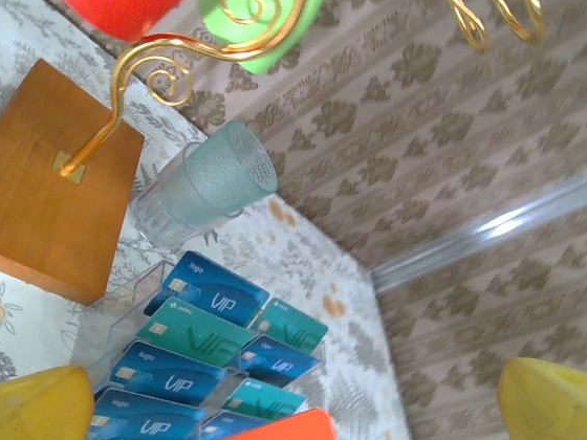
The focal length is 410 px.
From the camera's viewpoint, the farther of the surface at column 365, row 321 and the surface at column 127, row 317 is the surface at column 365, row 321.
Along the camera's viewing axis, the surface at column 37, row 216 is 11.9 in out.
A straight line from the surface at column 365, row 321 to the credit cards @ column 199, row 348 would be 20.7 in long.
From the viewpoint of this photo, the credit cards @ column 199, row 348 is 12.0 in away.
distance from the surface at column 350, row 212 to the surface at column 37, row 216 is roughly 22.7 in
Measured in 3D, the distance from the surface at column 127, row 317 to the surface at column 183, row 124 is 14.2 in.
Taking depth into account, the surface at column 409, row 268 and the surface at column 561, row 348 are 12.5 in apart.
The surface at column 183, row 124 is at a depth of 22.4 in.
